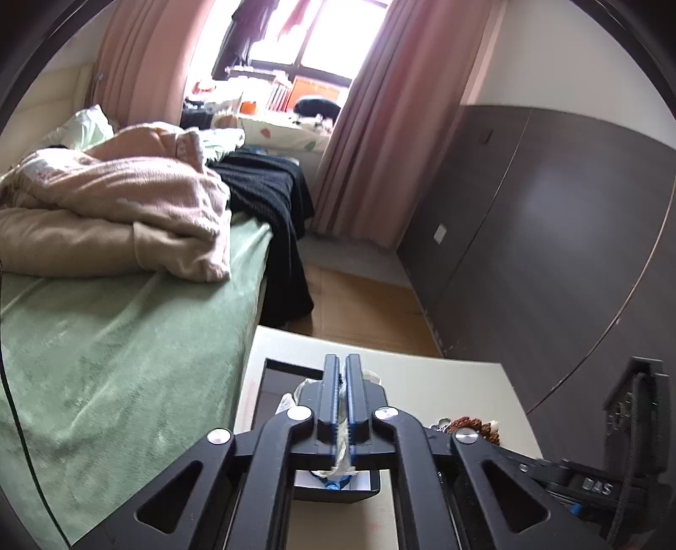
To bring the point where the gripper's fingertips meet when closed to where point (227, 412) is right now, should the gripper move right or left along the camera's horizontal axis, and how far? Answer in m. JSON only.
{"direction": "left", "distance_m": 0.117}

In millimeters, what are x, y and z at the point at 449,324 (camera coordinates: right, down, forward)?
(497, 140, 1106)

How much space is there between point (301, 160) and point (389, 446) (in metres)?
1.615

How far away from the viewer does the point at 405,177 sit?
142.8 cm

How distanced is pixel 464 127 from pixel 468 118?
0.237 ft

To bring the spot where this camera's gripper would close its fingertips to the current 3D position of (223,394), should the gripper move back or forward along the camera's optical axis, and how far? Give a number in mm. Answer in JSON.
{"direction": "forward", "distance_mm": 113}

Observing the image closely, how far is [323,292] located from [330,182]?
2.209 feet

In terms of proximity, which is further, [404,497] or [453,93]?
[453,93]

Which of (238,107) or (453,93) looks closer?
(453,93)

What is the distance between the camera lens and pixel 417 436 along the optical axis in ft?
0.215

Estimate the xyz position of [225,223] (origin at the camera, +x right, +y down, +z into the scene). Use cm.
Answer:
(-23.1, -14.1, 47.3)

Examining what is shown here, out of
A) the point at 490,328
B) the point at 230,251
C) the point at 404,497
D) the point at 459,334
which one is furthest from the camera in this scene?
the point at 459,334

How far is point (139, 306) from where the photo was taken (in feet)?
0.875

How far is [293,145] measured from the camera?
1.390m

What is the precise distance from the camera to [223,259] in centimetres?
40.2

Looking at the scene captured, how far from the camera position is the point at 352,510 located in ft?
0.585

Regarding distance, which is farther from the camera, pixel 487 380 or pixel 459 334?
pixel 459 334

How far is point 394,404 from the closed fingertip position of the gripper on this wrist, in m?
0.206

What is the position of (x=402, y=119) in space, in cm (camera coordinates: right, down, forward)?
(35.7, -100.0, 122.1)

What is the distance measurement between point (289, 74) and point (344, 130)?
1306 mm

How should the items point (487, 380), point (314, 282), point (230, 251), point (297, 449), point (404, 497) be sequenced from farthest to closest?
point (314, 282) → point (230, 251) → point (487, 380) → point (297, 449) → point (404, 497)

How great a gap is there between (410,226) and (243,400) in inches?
64.04

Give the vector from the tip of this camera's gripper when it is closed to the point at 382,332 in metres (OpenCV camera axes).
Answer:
(0.181, 0.131, 0.973)

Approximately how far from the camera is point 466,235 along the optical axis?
43.32 inches

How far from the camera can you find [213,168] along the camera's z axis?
2.632ft

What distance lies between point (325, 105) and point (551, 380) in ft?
6.014

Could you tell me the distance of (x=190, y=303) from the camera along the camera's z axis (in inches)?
12.48
